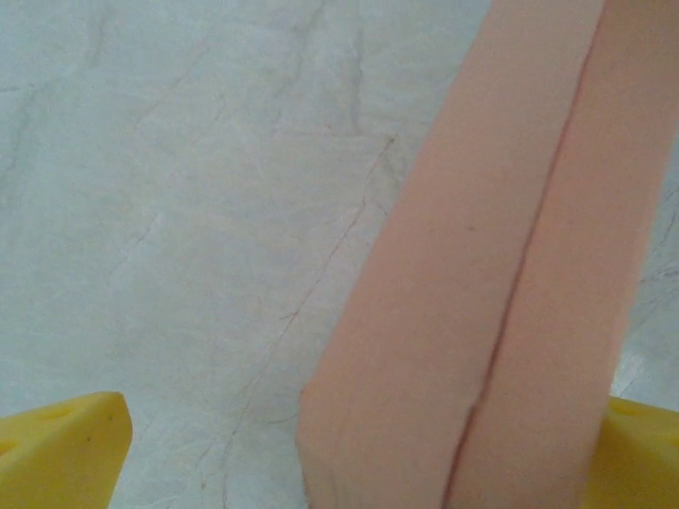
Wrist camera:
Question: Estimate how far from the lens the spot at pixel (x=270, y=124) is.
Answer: 20.8cm

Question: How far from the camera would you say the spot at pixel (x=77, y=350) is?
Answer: 17.8cm

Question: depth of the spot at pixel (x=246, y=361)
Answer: 17.6cm

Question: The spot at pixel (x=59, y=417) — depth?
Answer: 7.7cm

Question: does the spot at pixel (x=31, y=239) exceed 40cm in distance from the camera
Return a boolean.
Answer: False

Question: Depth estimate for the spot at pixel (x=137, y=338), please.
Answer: 17.9cm

